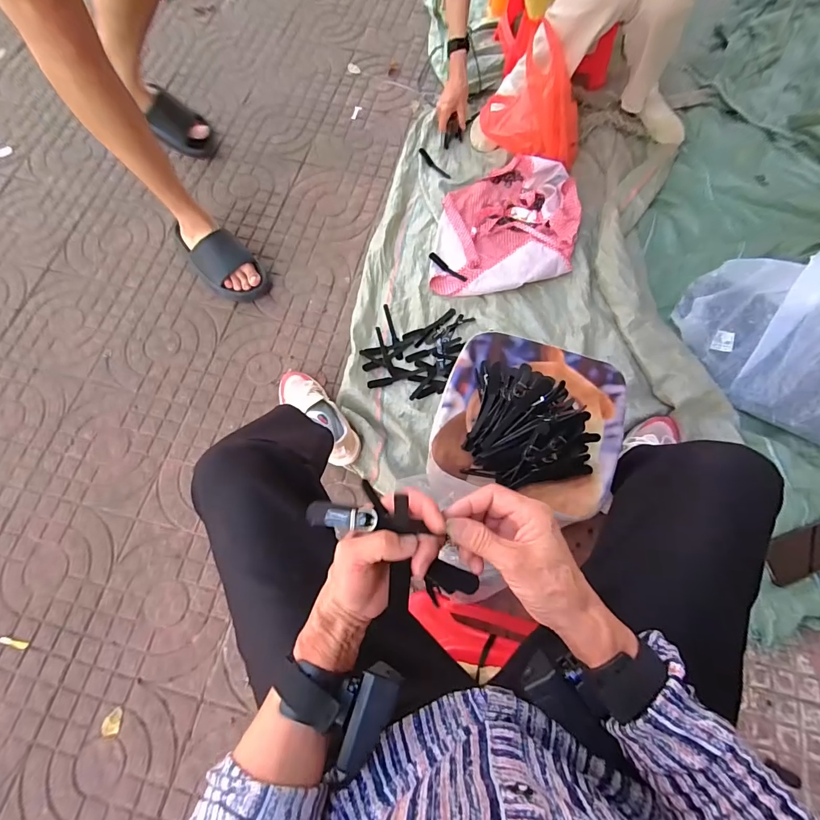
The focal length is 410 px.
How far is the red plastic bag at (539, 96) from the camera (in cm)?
102.1
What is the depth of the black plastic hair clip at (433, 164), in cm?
114.1
